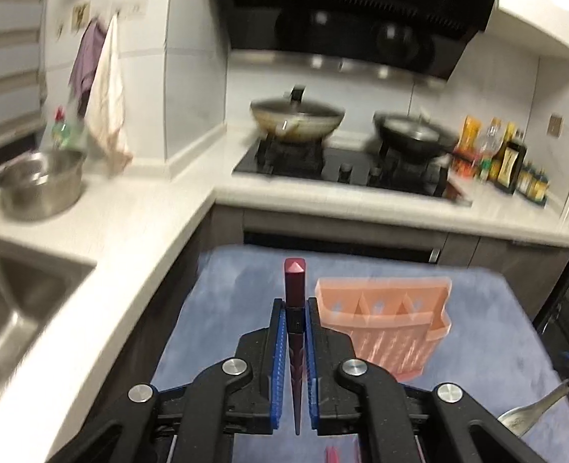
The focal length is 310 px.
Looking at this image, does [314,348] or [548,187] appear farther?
[548,187]

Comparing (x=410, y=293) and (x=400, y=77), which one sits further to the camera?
(x=400, y=77)

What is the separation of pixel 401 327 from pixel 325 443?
0.581 ft

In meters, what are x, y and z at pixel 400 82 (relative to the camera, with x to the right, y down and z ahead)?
(0.485, -0.626, 1.119)

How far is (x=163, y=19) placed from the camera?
0.586m

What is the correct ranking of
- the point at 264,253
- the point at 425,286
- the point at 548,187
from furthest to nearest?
1. the point at 548,187
2. the point at 264,253
3. the point at 425,286

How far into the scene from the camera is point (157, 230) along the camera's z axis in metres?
0.590

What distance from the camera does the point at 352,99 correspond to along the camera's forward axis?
46.62 inches

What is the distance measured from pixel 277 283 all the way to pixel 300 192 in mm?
311

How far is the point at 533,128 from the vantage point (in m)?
1.060

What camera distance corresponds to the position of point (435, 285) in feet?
1.244

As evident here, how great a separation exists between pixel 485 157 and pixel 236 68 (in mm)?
1130

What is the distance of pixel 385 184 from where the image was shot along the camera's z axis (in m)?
0.909

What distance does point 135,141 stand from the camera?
2.475 ft

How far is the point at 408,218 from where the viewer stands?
30.99 inches

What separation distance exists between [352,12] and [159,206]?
0.893m

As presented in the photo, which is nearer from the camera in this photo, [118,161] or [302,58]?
[118,161]

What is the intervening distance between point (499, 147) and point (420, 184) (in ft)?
1.764

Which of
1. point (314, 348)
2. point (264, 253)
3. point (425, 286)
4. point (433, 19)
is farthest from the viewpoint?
point (433, 19)

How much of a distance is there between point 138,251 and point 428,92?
124.5cm

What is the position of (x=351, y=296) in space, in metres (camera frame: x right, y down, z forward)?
(0.084, 0.082, 0.376)

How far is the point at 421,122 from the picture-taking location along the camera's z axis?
929 millimetres

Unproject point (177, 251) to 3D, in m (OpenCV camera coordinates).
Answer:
(-0.213, 0.039, 0.586)
